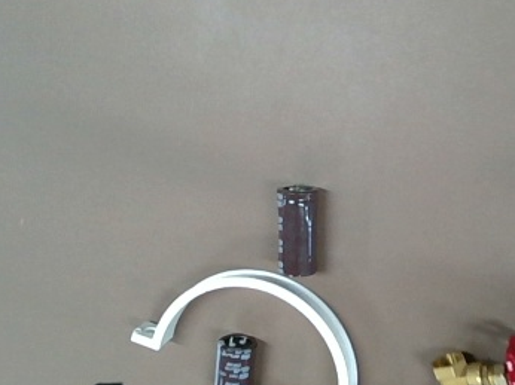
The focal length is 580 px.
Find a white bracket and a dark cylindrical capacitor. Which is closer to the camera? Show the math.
White bracket: pixel (154, 335), depth: about 45.8 cm
Dark cylindrical capacitor: pixel (295, 199), depth: about 40.0 cm
Depths: 40.0 < 45.8
Answer: dark cylindrical capacitor
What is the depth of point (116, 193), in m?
0.463
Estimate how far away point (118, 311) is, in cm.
48.1
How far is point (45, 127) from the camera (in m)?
0.468
